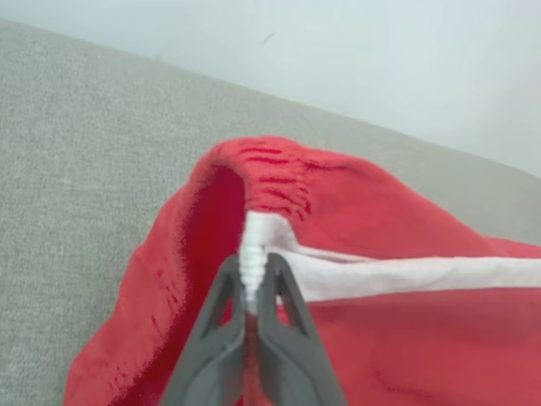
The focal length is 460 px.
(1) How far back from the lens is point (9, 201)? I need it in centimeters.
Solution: Looks like 21.7 cm.
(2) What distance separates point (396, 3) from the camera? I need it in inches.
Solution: 23.9 in.
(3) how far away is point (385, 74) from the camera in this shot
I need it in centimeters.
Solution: 67.3 cm.
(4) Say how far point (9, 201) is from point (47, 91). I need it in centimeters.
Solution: About 10.9 cm.
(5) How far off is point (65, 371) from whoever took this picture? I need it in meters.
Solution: The depth is 0.173 m.
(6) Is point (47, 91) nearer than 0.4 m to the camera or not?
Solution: yes
